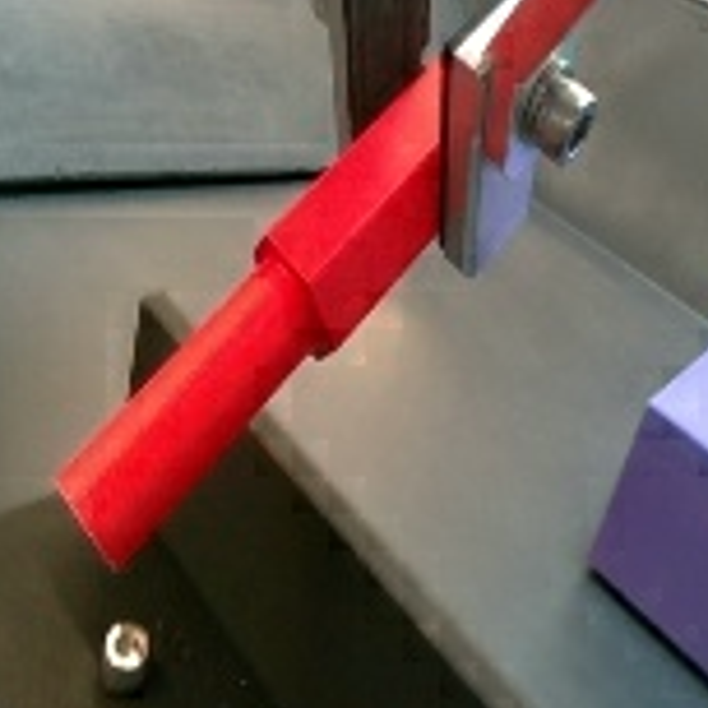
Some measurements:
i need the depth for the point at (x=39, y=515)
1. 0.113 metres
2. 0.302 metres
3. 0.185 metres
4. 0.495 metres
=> 3
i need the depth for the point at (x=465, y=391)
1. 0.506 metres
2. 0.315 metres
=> 2
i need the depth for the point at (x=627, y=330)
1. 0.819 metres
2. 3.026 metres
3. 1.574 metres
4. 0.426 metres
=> 4
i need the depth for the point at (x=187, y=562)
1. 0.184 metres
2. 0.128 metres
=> 1
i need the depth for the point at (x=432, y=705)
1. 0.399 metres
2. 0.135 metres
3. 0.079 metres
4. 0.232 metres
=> 2
